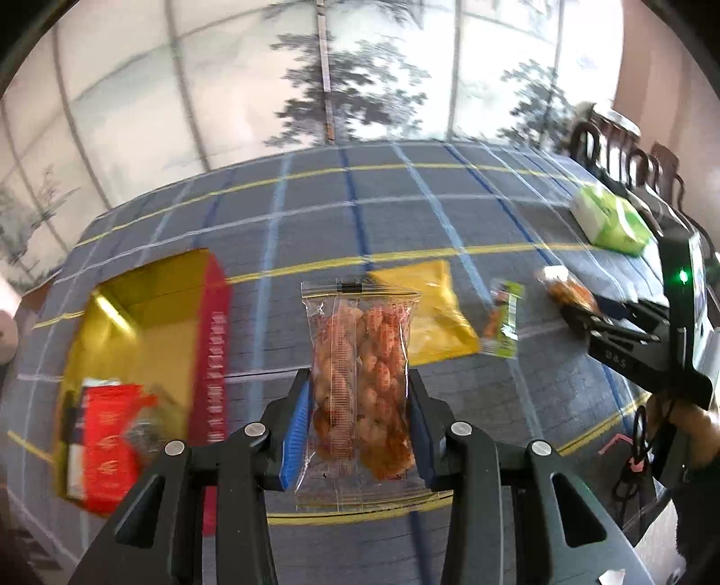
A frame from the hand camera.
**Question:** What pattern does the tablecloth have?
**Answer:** A plaid of crossing stripes

**Question:** Calculate the distance from point (390,152) to the spot at (149,324).
**Answer:** 18.4 inches.

**Question:** the depth at point (309,105)?
**Answer:** 29.3 inches.

**Question:** What's the distance to point (537,173) from the camera position?
**Answer:** 16.7 inches.

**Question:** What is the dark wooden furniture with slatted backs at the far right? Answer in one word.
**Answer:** Chairs

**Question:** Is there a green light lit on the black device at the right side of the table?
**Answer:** Yes, it's lit

**Question:** If I'm looking through this camera, how far away is the spot at (149,324)?
**Answer:** 9.3 inches.

